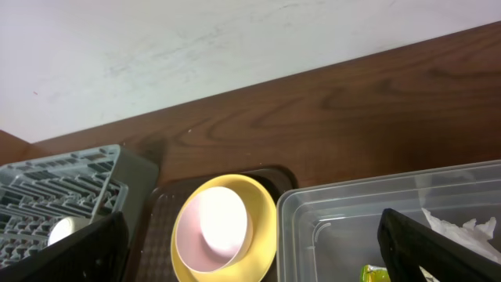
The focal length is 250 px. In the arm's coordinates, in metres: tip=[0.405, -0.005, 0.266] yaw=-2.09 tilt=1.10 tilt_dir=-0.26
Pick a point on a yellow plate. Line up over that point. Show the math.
Yellow plate: at (247, 270)
Going straight down, the gripper lands: below the image
Offset right in the image ~ -0.128 m
Offset up in the image ~ 0.026 m
Image right, in the arm's axes = (cos(yaw), sin(yaw)) = (cos(-2.09), sin(-2.09)) = (-0.496, -0.868)
Image up, in the arm's axes = (-sin(yaw), cos(yaw)) = (0.868, -0.496)
Move = offset right * image right + offset up * image up = -0.128 * (-0.496, -0.868) + 0.026 * (0.868, -0.496) = (0.086, 0.098) m
New position = tip + move = (0.405, -0.005) + (0.086, 0.098) = (0.491, 0.093) m
Distance to move = sqrt(0.086**2 + 0.098**2) = 0.130 m
Lined up before the move (within 0.02 m)? 0.130 >= 0.02, so no
